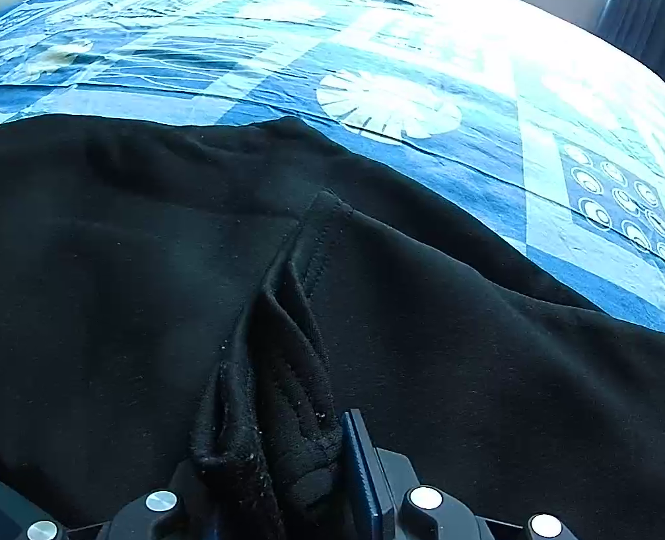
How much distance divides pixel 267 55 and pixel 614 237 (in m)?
0.352

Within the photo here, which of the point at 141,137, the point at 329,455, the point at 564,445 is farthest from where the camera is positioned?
the point at 141,137

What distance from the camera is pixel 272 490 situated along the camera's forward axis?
9.1cm

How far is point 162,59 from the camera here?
1.146 feet

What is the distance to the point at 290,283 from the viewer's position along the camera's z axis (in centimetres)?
13.9

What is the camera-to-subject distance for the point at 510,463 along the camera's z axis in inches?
4.79

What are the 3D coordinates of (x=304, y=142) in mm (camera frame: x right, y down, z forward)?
(-15, -75, 228)

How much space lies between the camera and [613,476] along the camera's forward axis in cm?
11.8

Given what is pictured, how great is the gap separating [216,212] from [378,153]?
4.99 inches

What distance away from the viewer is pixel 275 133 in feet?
0.754

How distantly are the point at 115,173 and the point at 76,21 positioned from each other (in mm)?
571

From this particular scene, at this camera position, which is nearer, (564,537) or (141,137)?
(564,537)

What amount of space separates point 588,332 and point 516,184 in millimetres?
145

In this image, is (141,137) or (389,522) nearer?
(389,522)

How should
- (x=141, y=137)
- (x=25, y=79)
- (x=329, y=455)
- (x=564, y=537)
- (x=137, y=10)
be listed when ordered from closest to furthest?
1. (x=564, y=537)
2. (x=329, y=455)
3. (x=141, y=137)
4. (x=25, y=79)
5. (x=137, y=10)

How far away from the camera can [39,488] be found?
97 millimetres

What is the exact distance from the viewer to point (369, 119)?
11.56 inches

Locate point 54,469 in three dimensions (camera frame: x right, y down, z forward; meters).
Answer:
(-0.094, 0.065, 0.100)

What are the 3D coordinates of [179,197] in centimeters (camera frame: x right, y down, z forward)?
(-7.6, -3.8, 19.1)

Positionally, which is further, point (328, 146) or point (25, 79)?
point (25, 79)

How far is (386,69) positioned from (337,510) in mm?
391

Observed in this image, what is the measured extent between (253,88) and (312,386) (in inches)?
10.79

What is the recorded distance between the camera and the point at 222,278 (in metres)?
0.161
